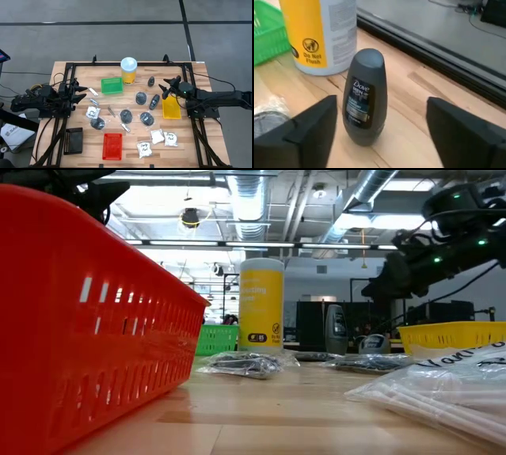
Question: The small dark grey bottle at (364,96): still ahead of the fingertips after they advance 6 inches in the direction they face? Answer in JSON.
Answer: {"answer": false}

